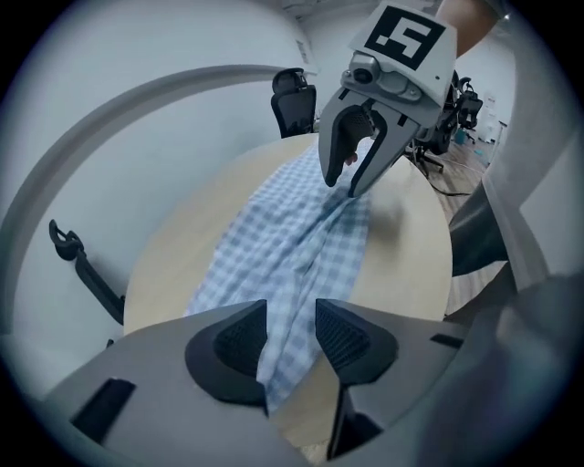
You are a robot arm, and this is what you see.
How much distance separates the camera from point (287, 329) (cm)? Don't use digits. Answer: Twelve centimetres.
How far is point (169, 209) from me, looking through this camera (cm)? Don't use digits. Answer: Seventy-six centimetres.
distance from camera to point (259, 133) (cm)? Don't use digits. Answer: One hundred thirty-seven centimetres.
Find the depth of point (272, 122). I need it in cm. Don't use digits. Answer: One hundred fifty-one centimetres.
